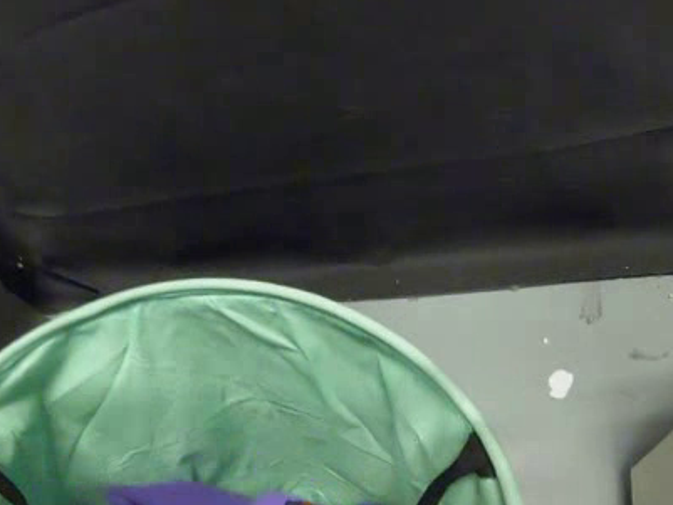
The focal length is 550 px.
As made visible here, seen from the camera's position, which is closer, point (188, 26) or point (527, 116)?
point (188, 26)

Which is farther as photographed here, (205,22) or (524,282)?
(524,282)

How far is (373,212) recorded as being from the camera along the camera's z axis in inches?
31.21

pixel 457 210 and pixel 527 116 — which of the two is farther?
pixel 457 210

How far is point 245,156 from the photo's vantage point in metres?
0.698

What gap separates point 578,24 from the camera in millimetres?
540

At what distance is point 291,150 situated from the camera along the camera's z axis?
692 millimetres

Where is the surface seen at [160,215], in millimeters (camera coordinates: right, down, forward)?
(-265, -66, 782)

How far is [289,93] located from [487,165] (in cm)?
29.2

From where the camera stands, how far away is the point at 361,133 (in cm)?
67.6

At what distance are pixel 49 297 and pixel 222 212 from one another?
426 mm

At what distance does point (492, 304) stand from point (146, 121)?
0.656 m

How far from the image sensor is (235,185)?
29.18 inches

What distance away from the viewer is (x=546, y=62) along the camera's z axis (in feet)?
1.928

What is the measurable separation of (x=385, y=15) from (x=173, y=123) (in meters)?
0.304

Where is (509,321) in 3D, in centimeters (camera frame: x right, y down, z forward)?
(30.2, 12.8, 88.9)

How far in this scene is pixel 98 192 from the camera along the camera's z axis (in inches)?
28.91

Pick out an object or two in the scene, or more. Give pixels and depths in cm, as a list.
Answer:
- grey floor [635,348]: 78.1 cm
